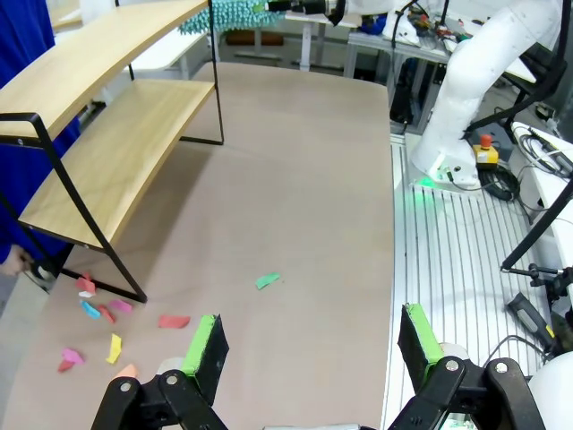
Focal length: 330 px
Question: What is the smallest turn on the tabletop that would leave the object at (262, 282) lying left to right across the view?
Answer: 29 deg

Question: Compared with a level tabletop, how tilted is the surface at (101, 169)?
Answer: 0 deg

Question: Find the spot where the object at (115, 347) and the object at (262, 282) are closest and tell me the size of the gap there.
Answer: 23.9 centimeters

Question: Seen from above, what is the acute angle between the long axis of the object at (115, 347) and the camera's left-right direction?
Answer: 80 deg

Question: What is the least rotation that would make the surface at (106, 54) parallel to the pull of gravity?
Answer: 90 deg

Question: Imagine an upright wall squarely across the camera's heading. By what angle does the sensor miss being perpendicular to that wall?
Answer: 38 deg

